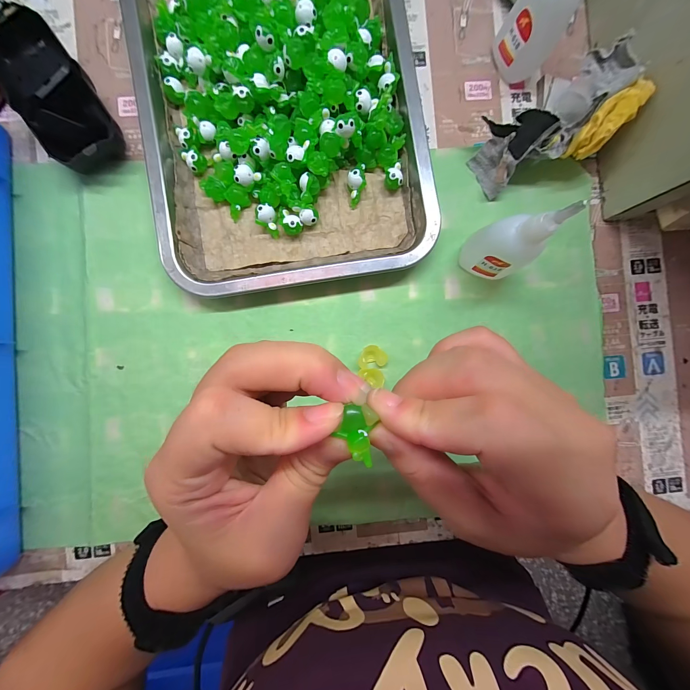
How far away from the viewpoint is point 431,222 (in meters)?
0.226

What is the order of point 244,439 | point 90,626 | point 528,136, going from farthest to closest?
point 528,136
point 90,626
point 244,439

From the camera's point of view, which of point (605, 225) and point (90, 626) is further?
point (605, 225)

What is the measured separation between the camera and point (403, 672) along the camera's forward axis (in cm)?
13.9

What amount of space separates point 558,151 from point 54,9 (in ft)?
1.349

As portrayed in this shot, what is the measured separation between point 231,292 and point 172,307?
5.7 cm

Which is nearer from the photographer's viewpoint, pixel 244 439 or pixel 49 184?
pixel 244 439

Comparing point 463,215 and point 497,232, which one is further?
point 463,215

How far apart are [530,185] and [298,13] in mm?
217

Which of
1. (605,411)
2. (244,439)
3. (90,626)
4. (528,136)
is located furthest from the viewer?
(605,411)

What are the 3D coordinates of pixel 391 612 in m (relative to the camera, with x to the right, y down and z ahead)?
(0.027, 0.157, 0.172)

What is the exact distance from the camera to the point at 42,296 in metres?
0.229

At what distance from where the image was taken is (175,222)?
219mm

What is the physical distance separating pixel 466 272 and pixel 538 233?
0.231ft

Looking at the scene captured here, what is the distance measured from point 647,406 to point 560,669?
21.7 cm

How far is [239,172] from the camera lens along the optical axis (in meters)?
0.216

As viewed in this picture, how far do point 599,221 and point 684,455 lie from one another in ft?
0.691

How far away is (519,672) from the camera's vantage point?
13.6cm

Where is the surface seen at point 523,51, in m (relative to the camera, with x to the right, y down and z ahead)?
(0.140, -0.229, 0.229)

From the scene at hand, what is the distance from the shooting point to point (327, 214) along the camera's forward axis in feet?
0.784

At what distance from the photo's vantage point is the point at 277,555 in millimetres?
105

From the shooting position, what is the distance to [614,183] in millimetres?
243

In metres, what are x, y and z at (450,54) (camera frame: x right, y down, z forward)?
(0.090, -0.247, 0.250)
